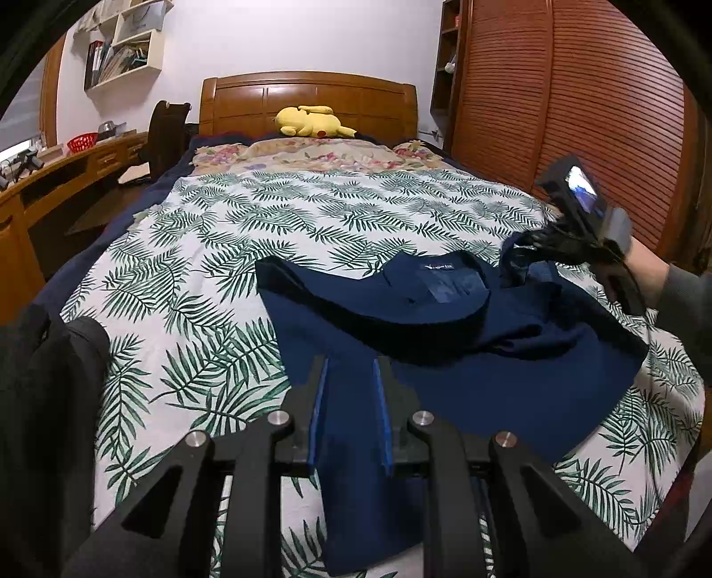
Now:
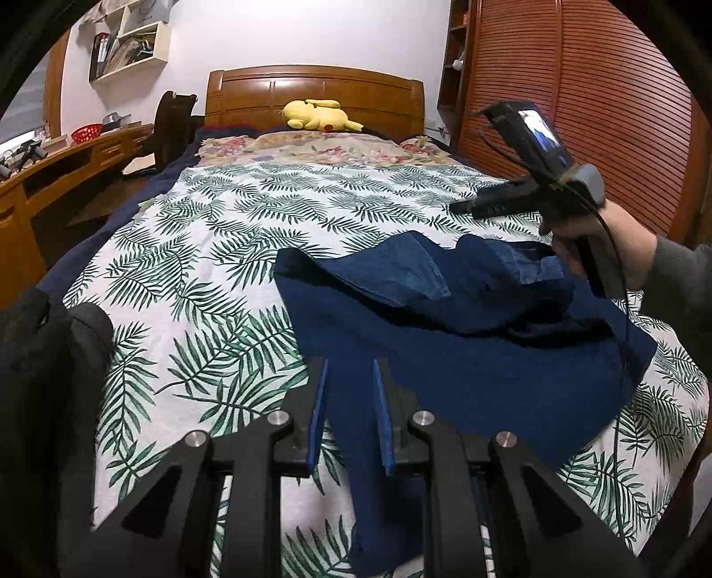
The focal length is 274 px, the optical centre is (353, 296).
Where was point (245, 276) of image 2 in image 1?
[234, 289]
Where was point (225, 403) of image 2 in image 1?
[213, 411]
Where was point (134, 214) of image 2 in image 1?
[129, 226]
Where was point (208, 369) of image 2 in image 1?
[198, 379]
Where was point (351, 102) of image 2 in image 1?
[344, 108]
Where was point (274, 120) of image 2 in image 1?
[268, 127]
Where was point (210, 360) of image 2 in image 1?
[200, 371]
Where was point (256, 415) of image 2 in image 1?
[241, 422]
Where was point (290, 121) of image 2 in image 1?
[283, 128]
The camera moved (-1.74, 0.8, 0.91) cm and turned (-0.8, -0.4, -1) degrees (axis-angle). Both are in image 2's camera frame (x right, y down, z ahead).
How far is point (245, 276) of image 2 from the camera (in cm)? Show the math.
In image 1: (234, 289)
Lens distortion: too large to triangulate
Estimated depth ≈ 31.6 cm
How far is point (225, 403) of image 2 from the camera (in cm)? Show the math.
In image 1: (213, 411)
Lens distortion: too large to triangulate
Estimated depth ≈ 19.0 cm
